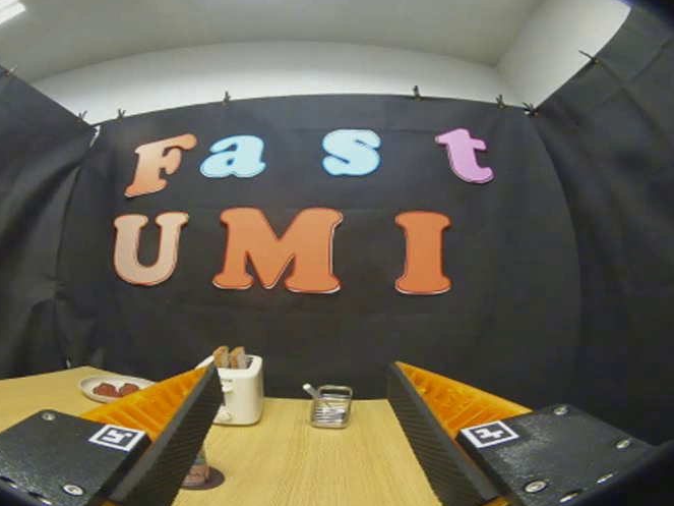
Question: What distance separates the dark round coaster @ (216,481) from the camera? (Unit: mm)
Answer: It's about 379 mm away.

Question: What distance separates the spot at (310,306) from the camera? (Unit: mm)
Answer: It's about 952 mm away.

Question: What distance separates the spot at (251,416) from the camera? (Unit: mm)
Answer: It's about 621 mm away.

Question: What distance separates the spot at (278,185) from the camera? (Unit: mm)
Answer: It's about 1023 mm away.

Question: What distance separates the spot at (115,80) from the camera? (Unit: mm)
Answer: It's about 1482 mm away.

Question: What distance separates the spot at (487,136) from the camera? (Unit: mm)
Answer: It's about 1084 mm away.

